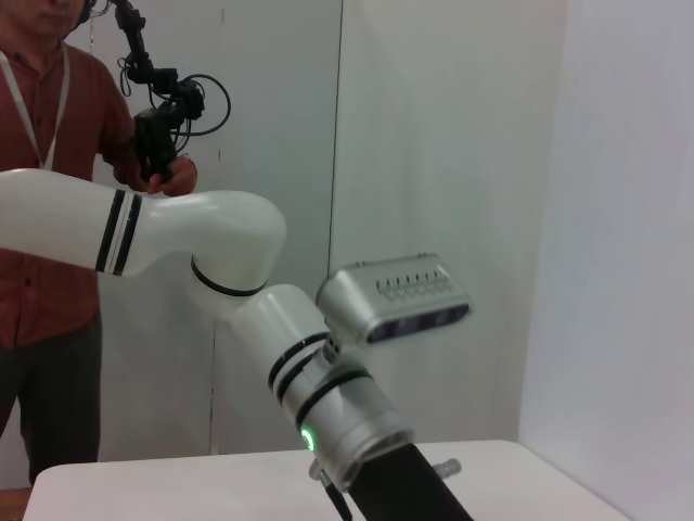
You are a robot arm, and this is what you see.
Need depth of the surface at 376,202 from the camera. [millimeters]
1686 millimeters, roughly.
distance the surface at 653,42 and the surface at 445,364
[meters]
It's about 0.785 meters.
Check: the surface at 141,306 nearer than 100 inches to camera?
yes
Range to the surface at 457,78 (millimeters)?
Estimated at 1313 millimeters.
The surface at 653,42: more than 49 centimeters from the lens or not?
yes
